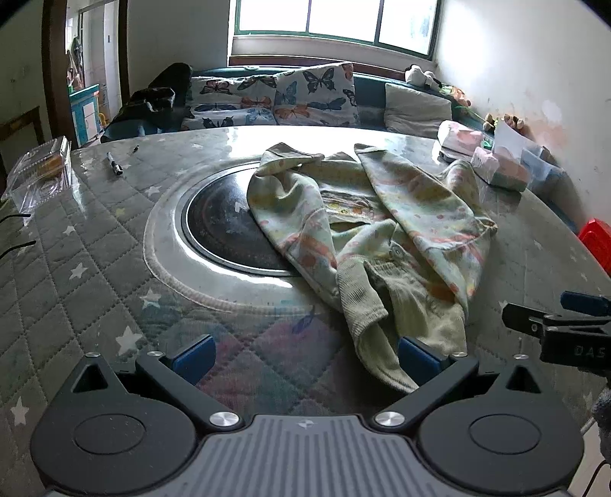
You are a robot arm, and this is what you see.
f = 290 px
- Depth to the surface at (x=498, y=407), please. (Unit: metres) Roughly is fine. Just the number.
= 0.05
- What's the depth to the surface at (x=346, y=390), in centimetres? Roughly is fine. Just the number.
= 18
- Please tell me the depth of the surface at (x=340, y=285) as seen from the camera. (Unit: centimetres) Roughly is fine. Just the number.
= 22
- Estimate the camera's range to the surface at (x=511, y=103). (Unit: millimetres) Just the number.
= 1531
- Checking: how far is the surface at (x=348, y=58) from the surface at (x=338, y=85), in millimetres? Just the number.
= 924
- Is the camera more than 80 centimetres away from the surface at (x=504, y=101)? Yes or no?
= yes
